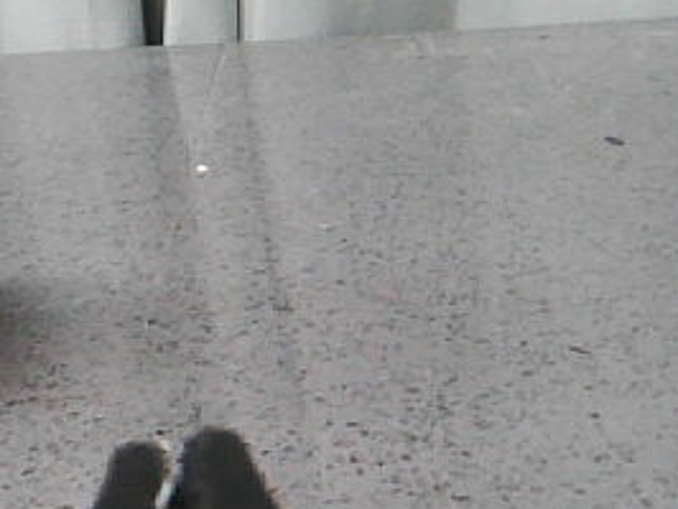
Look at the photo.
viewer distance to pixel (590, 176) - 18.7 in
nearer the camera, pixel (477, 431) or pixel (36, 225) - Pixel (477, 431)
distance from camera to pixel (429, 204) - 17.9 in
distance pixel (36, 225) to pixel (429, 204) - 5.6 in
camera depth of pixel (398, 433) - 12.5 in
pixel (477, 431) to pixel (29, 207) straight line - 8.6 in
